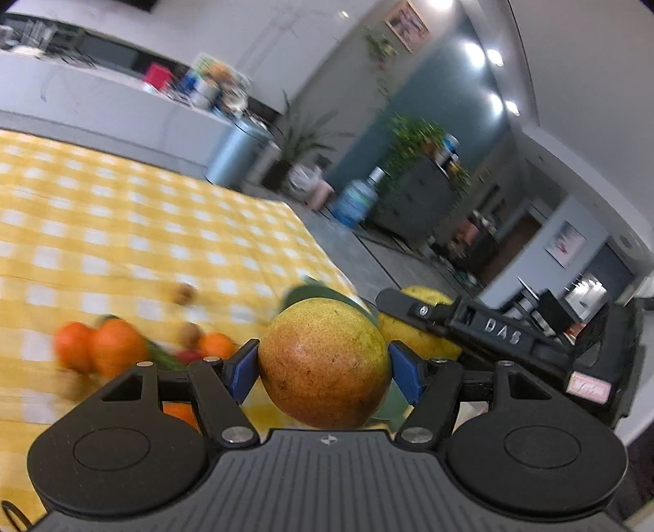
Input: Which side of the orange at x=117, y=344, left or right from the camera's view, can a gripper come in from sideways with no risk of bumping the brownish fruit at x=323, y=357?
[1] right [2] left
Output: 2
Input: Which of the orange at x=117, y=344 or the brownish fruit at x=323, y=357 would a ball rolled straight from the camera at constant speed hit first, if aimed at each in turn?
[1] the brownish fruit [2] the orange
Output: 1
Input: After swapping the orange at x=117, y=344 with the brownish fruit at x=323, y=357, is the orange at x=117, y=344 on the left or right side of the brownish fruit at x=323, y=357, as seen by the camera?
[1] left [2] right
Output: 2
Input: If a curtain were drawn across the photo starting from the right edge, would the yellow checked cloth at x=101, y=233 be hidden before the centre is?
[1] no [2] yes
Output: 1
